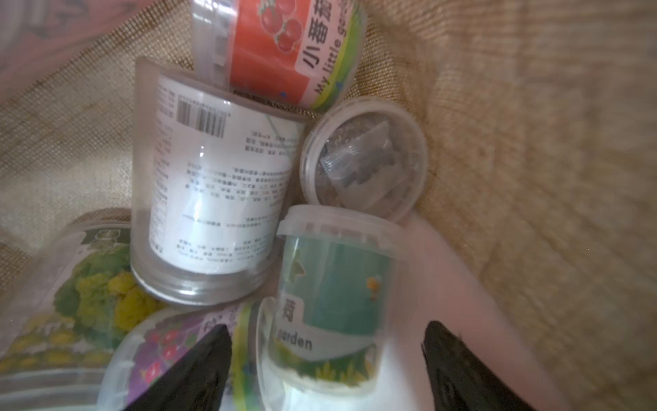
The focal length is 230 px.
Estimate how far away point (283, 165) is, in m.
0.118
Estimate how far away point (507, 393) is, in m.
0.060
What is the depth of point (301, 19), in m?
0.094
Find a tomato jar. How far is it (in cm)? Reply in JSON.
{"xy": [281, 46], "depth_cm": 9.7}
